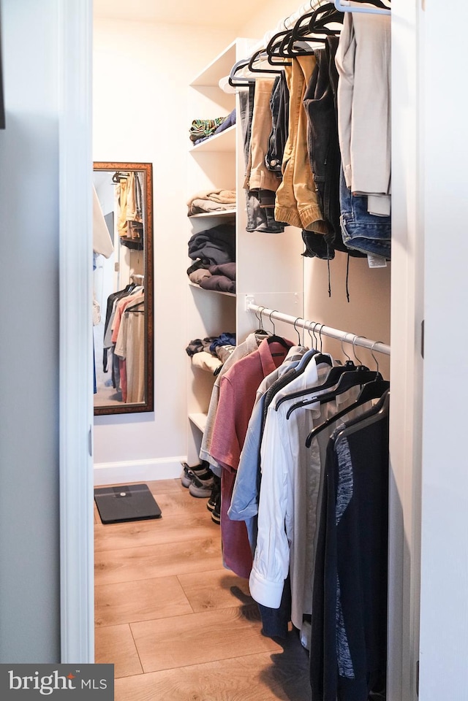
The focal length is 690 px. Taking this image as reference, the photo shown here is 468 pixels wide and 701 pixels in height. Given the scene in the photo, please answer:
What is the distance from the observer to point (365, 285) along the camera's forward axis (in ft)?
8.55

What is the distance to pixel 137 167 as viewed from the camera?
3.89 m

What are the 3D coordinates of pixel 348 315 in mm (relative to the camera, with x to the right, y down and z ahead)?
(455, -138, 2742)

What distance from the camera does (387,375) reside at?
2.48 meters

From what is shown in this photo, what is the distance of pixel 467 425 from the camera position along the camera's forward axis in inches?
62.1

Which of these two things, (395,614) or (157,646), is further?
(157,646)

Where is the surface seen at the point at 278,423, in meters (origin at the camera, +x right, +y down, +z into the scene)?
(0.13, 0.22, 2.10)

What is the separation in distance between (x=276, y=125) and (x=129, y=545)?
197 cm

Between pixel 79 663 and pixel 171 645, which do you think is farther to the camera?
pixel 171 645

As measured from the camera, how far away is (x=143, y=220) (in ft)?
12.9

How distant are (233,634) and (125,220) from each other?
2.37 m

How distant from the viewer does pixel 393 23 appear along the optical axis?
1.71m

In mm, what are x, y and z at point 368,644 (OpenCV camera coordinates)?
(365, 797, 1867)

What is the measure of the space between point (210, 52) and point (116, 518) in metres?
2.61

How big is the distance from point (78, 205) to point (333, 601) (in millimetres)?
1151

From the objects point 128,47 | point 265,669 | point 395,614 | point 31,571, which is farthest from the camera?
point 128,47

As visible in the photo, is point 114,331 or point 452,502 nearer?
point 452,502

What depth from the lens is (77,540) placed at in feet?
4.93

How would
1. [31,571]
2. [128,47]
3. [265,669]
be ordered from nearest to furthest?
[31,571]
[265,669]
[128,47]

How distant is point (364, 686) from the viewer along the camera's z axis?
1777mm

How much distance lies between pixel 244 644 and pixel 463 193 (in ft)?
5.44

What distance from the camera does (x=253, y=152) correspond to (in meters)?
2.48

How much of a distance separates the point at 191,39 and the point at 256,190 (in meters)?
1.84
